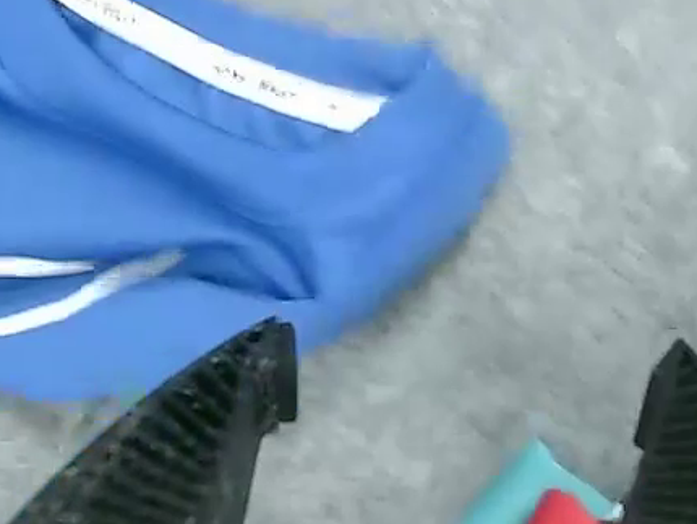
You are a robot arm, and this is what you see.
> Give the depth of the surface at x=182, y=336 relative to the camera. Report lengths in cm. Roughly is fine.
21 centimetres
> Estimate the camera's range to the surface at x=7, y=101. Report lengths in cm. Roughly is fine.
21 centimetres
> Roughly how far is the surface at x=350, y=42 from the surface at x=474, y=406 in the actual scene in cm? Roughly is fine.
12 centimetres
